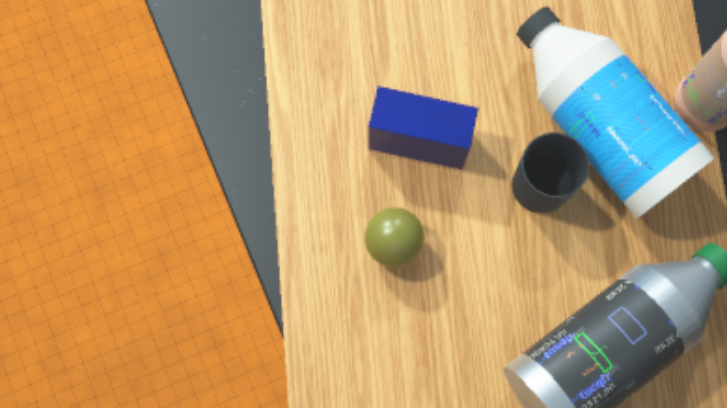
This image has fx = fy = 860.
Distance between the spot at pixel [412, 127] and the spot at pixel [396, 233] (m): 0.076
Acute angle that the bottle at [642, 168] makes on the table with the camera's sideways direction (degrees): 53
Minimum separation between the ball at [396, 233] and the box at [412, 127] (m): 0.045
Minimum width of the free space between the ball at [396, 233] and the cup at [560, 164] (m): 0.075
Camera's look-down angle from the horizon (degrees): 75
